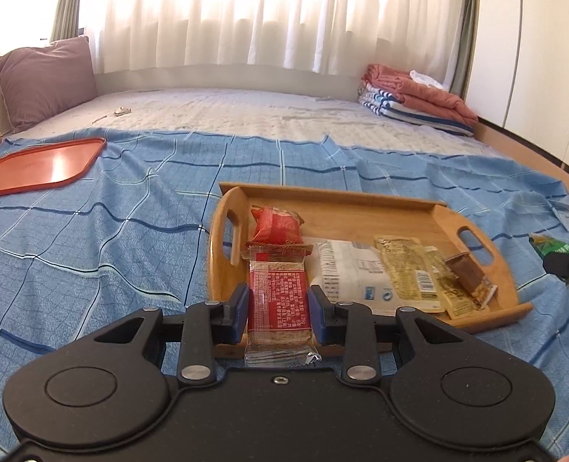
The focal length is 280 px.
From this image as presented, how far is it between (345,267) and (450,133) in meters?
1.330

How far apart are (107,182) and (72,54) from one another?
1.199 meters

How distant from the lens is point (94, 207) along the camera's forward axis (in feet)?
0.992

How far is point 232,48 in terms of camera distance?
3.999 feet

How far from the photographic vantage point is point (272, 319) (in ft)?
0.473

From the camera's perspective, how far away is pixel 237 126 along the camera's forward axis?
73.5 centimetres

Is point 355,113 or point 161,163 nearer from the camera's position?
point 161,163

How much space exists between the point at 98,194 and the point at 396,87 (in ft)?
4.060

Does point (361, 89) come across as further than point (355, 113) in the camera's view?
Yes

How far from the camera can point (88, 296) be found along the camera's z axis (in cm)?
21.0

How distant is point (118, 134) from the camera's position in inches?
21.94

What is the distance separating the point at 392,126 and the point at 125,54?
1.403 m

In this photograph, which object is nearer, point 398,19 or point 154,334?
point 154,334

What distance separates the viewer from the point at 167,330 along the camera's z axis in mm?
92

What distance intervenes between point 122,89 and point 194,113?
829 mm

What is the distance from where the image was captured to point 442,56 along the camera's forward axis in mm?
1305

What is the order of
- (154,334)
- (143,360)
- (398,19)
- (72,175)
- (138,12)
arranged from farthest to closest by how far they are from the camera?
(398,19) → (138,12) → (72,175) → (154,334) → (143,360)

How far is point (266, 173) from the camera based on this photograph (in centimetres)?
46.1

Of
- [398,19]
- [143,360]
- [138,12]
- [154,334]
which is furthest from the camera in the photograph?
[398,19]

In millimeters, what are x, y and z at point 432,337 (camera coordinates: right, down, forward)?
(50, 37, 82)

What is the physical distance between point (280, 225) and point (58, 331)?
0.773ft

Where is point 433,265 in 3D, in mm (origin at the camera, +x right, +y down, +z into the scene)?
(180, 42, 306)

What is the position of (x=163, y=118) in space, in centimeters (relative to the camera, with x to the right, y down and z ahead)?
(-37.9, -35.1, 77.6)
